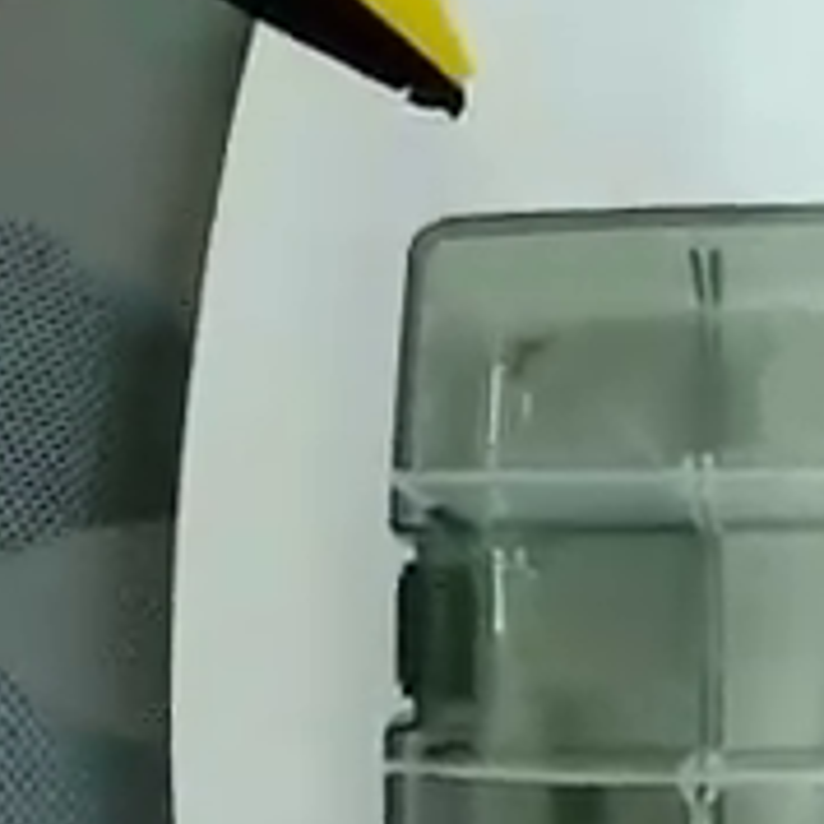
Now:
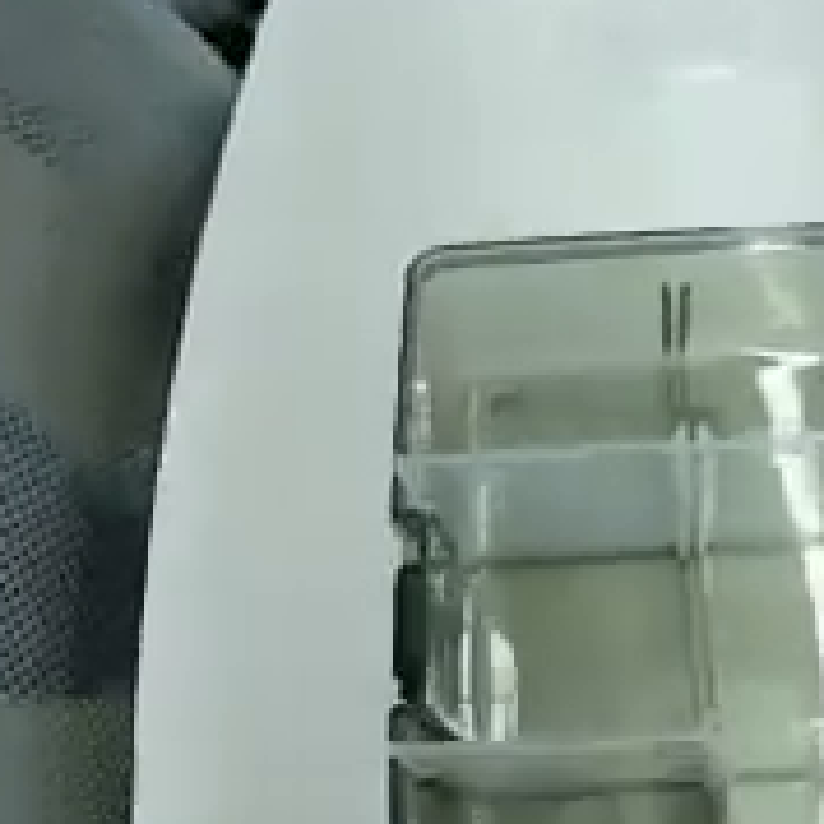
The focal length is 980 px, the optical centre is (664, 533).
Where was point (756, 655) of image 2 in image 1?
[766, 652]
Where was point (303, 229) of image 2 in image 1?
[334, 145]
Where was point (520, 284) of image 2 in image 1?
[538, 249]
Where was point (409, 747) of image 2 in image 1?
[407, 764]
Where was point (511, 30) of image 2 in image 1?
out of view
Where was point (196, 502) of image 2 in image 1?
[228, 444]
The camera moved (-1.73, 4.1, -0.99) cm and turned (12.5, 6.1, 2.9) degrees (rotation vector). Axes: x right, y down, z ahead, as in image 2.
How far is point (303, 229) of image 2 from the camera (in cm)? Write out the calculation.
Match in image 1: (334, 145)
Lens distortion: too large to triangulate
Depth by eye ≈ 26.5 cm
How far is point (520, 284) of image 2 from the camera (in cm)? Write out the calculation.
Match in image 1: (538, 249)
Lens distortion: too large to triangulate
Depth by eye ≈ 21.0 cm
